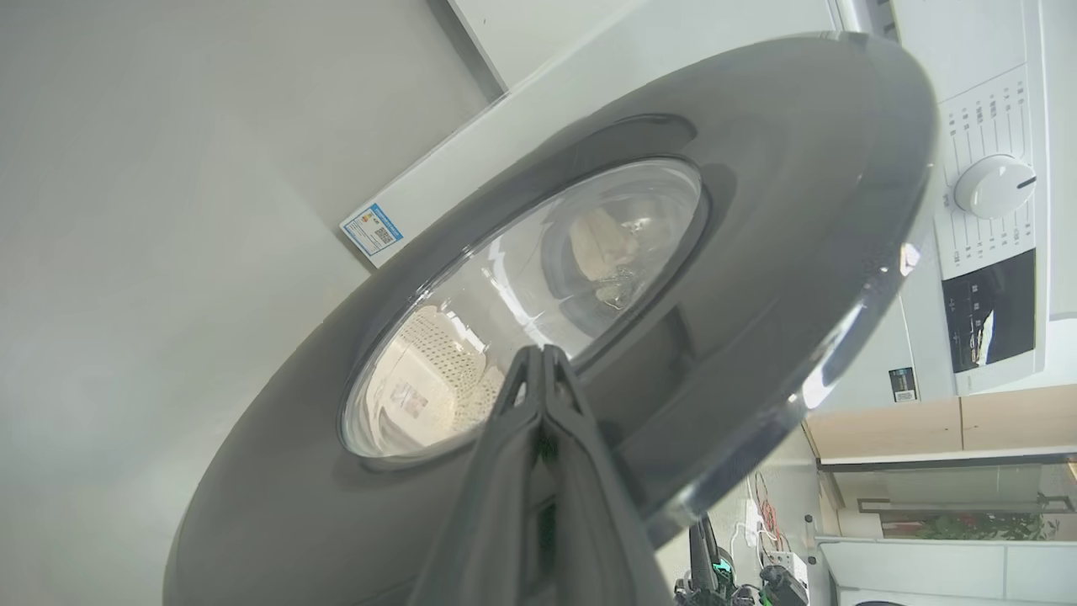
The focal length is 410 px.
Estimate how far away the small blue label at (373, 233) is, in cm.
65.8
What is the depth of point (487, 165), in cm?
52.6
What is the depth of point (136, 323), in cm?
50.4
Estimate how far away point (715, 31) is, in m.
0.36
